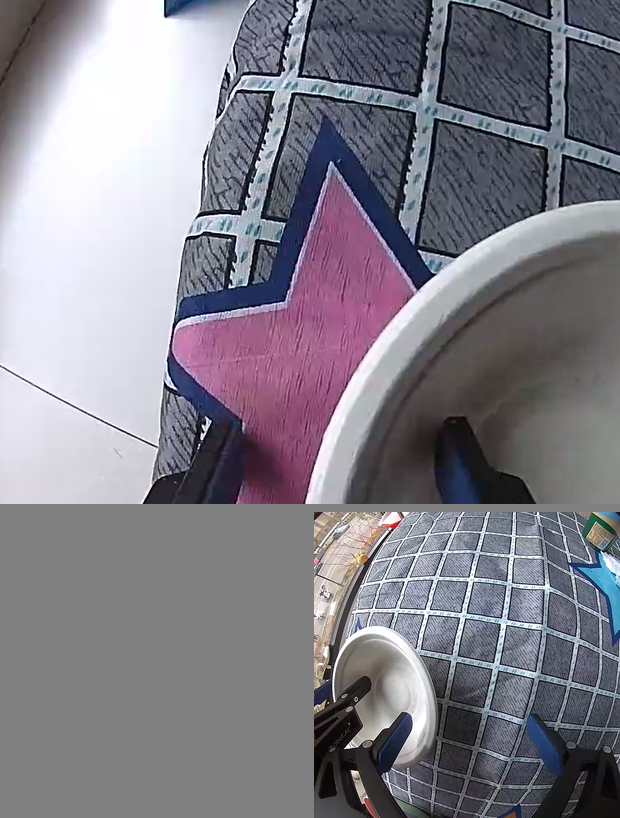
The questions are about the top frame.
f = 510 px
<question>How far is the checked tablecloth near [600, 66] located from the spot at pixel [604, 342]? Reply in plain English.</question>
<answer>approx 9.7 cm</answer>
<question>Need depth of the pink star near [284, 351] from the camera. Reply in plain English.</question>
<answer>About 13.1 cm.</answer>
<question>Let me check the distance from the white bowl near [590, 401] to the pink star near [284, 351]. Reply in plain English.</question>
<answer>Just about 8.2 cm.</answer>
<question>How far does the camera sit from the spot at pixel [604, 342]? Reply in plain English.</question>
<answer>Around 10.7 cm.</answer>
<question>please estimate depth for the spot at pixel [445, 294]
Reply in plain English.</question>
<answer>8.7 cm, roughly.</answer>
<question>From the spot at pixel [138, 329], how far is the spot at pixel [100, 177]? Reply in plain English.</question>
<answer>The distance is about 25.6 cm.</answer>
<question>The white bowl near [590, 401] — depth? Reply in plain English.</question>
<answer>About 11.3 cm from the camera.</answer>
